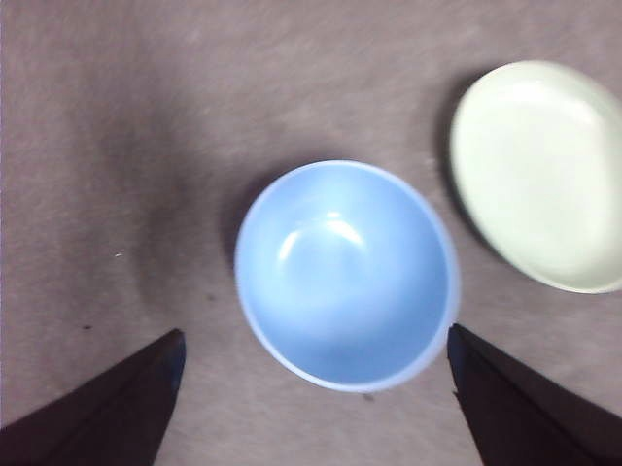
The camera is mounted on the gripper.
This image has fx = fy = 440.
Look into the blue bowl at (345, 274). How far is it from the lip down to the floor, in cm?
4.7 cm
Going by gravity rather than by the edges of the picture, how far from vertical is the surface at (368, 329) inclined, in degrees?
52°
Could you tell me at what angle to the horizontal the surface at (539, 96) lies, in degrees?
28°
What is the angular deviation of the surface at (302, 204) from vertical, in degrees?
34°
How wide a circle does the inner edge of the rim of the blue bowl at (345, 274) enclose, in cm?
13.0 cm
